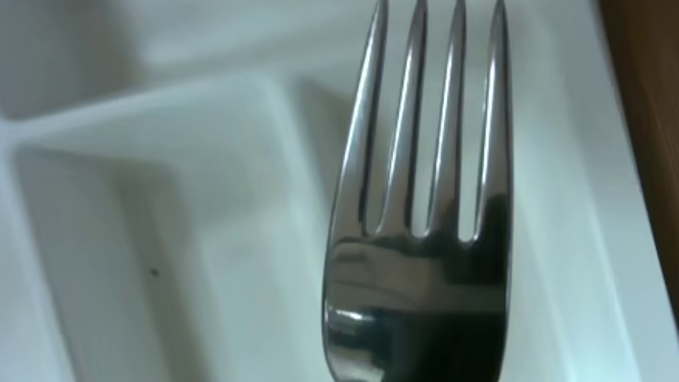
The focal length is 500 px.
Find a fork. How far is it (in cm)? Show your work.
Location: (413, 280)
Edges: (325, 267), (509, 270)
Size in the image = sqrt((509 - 325)**2 + (270 - 267)**2) = 184 px
Actual size ~ 3.0 cm
Distance from the camera = focal length * actual size / size in the image = 500 * 3.0 / 184 = 8.2 cm
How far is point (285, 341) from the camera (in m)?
0.23
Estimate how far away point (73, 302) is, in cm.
18.8
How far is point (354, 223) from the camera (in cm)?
8.1
